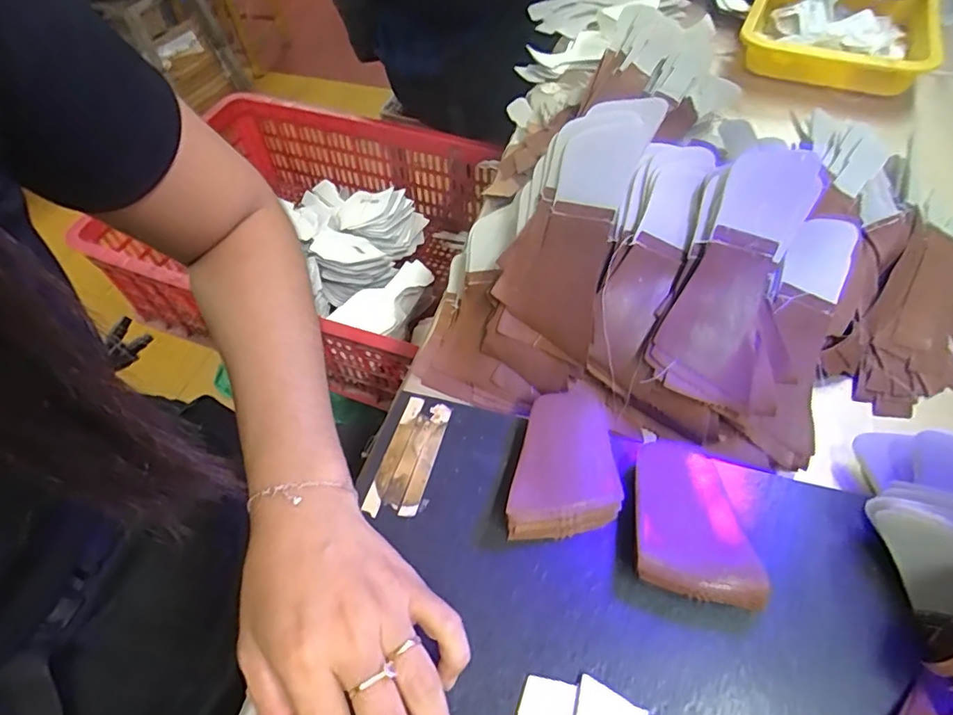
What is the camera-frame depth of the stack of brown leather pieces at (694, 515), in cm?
29.7
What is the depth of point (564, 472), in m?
0.31
